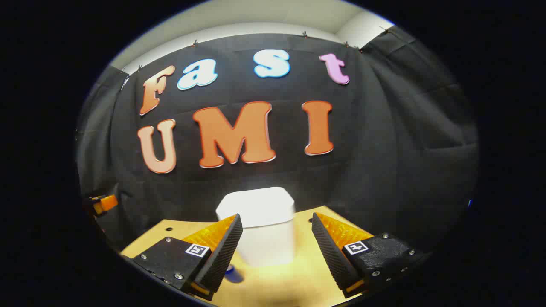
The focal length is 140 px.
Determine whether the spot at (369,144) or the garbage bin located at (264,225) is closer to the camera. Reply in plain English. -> The garbage bin located at (264,225).
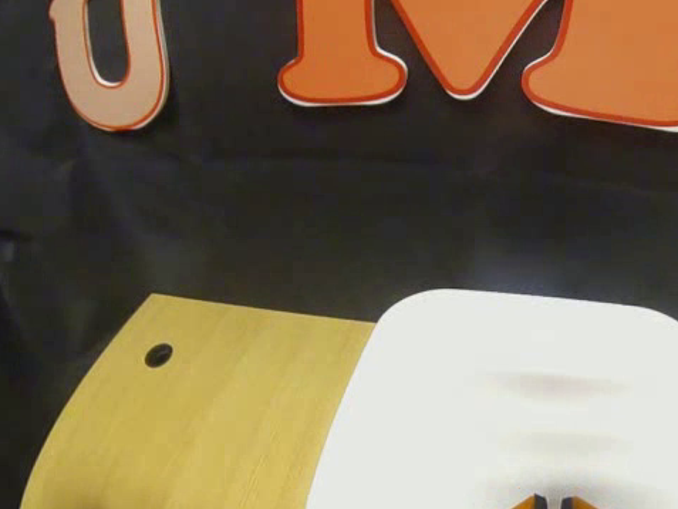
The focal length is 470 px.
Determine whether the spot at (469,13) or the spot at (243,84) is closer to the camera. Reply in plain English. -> The spot at (469,13).
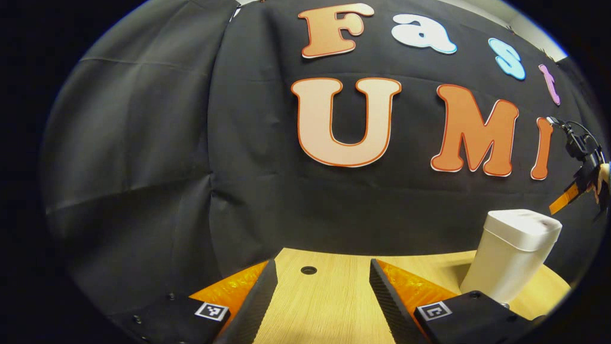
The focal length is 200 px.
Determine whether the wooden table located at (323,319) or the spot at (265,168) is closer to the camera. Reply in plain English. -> The wooden table located at (323,319).
